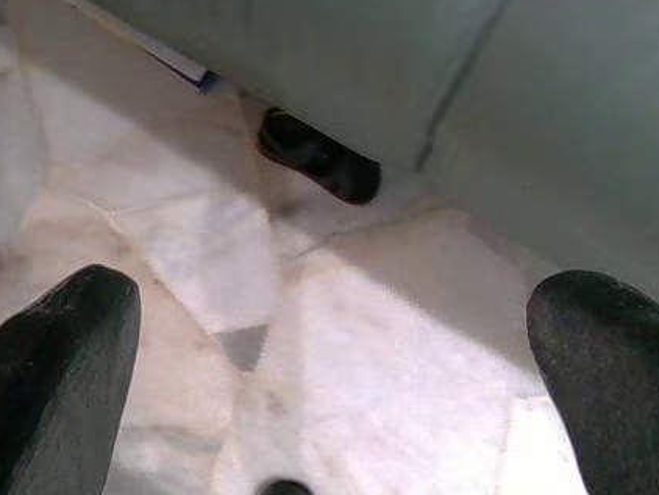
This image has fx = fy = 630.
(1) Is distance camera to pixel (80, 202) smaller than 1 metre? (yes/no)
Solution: yes
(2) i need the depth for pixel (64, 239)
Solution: 709 millimetres
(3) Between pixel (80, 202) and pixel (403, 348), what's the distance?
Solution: 407 millimetres
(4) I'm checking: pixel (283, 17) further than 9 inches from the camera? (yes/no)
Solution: yes
